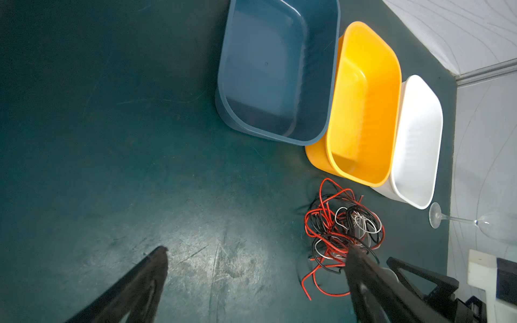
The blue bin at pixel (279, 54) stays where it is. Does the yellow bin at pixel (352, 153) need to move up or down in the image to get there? up
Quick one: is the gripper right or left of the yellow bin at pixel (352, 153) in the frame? left
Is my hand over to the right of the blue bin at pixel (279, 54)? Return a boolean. False
